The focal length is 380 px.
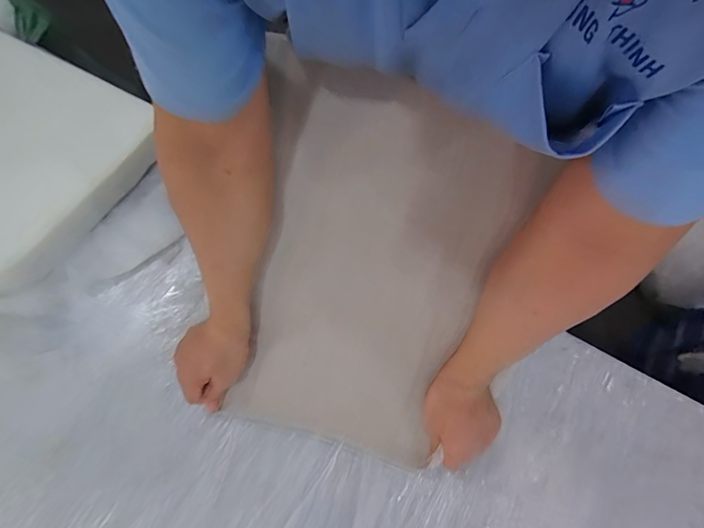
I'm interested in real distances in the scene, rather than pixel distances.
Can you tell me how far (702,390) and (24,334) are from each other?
1344mm

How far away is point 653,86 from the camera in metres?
0.198

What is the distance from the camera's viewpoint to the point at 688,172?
0.725 feet

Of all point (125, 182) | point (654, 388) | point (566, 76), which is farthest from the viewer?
point (125, 182)

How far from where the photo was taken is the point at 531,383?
563 millimetres

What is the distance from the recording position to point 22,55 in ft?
2.555

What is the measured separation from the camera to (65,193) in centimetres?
82.1

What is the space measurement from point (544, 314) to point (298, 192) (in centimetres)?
27.5

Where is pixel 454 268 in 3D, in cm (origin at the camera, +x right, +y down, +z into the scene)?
(11.4, 0.5, 42.8)

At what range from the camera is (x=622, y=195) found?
0.838 ft

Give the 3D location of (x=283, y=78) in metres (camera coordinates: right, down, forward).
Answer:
(-0.066, -0.176, 0.365)

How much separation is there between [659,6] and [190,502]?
0.625 metres

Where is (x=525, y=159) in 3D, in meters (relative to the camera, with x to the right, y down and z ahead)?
(0.161, -0.097, 0.356)

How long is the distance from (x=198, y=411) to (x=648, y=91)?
58.1 centimetres

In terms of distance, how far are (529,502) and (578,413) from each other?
5.58 inches

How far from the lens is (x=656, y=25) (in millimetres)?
177

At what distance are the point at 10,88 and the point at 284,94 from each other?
0.745 meters

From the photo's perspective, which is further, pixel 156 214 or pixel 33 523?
pixel 156 214

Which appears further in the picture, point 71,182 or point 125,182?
point 71,182

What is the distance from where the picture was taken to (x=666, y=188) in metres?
0.232

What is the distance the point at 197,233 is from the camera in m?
0.384

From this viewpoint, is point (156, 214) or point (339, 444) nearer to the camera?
point (339, 444)

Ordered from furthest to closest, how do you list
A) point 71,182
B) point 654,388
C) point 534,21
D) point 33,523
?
point 71,182 > point 654,388 > point 33,523 > point 534,21
